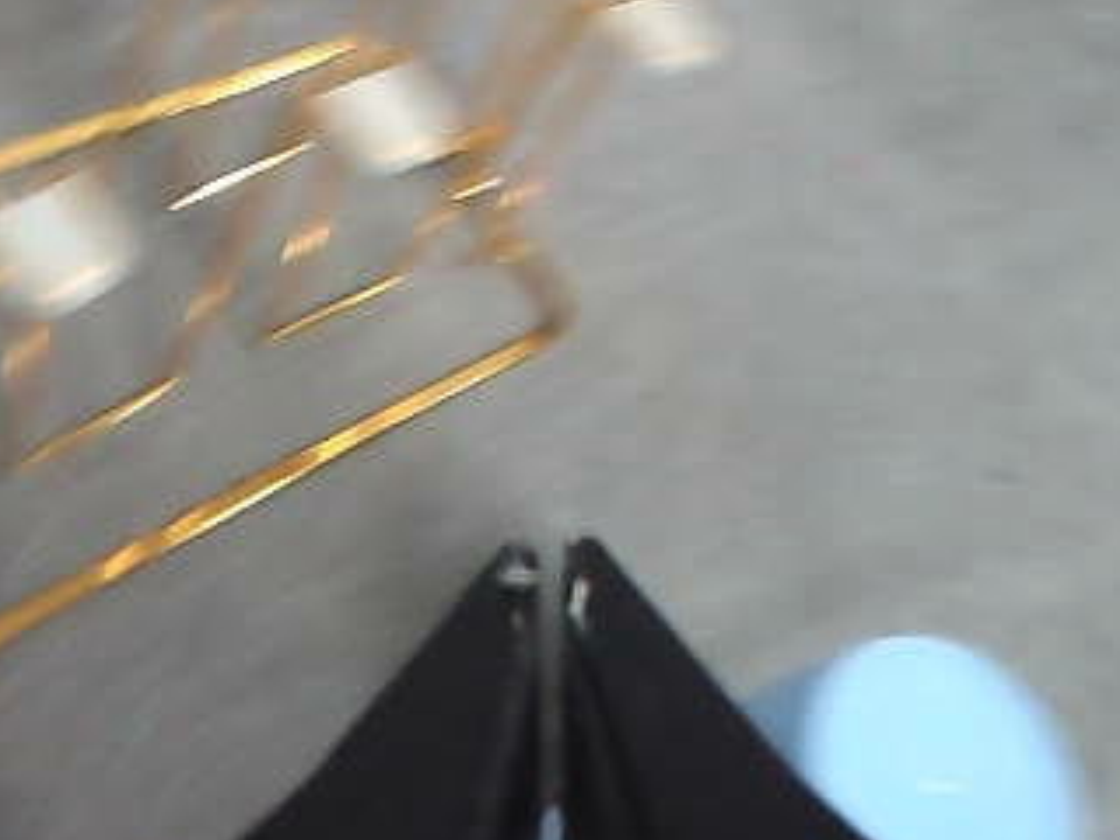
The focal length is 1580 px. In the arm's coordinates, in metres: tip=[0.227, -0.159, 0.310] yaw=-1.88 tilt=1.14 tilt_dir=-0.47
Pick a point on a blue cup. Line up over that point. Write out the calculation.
Blue cup: pixel (936, 775)
Spot straight below the gripper: below the picture
Offset right in the picture ≈ 0.124 m
Offset up in the picture ≈ 0.065 m
Picture right, in the arm's axes = (cos(yaw), sin(yaw)) = (cos(-1.88), sin(-1.88)) = (-0.304, -0.953)
Picture up, in the arm's axes = (-sin(yaw), cos(yaw)) = (0.953, -0.304)
Move = offset right × picture right + offset up × picture up = 0.124 × (-0.304, -0.953) + 0.065 × (0.953, -0.304) = (0.024, -0.138) m
Goal = tip + move = (0.227, -0.159) + (0.024, -0.138) = (0.251, -0.297) m
Length of the move = √(0.024² + (-0.138)²) = 0.140 m
Lined up before moving (within 0.02 m)? 0.140 ≥ 0.02, so no
